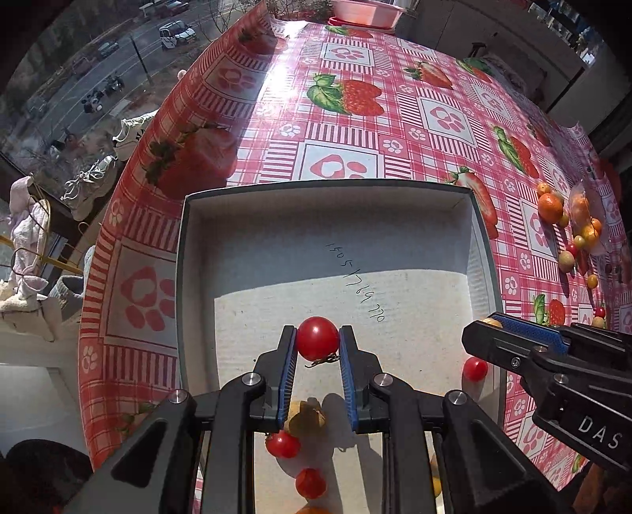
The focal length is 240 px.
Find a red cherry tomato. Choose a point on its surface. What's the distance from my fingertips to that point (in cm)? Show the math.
Where the fingertips would meet: pixel (317, 333), depth ≈ 13.1 cm
Red cherry tomato: pixel (316, 334), depth ≈ 11.6 cm
Ahead = object depth - fingertip depth = 11.6 - 13.1 = -1.5 cm
Right of the fingertips ≈ 0.0 cm
Down from the fingertips ≈ -0.4 cm
Distance = √(ahead² + right² + down²) = √((-1.5)² + 0.0² + (-0.4)²) = 1.6 cm
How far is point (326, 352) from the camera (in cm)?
11.5
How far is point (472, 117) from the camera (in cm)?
23.5
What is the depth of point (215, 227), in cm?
16.3
